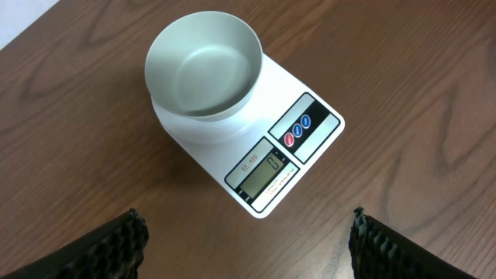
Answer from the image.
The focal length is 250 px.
To be in line with the scale @ (257, 148), the fingertips should slide 0.8 centimetres right.
With the gripper as reference, the blue TARE button @ (305, 118) sits to the right.
The distance from the camera to the scale @ (257, 148) comes out to 28.6 centimetres.
Counting only the direction the gripper points, the blue TARE button @ (305, 118) is ahead of the jaw tips by 20.2 centimetres.
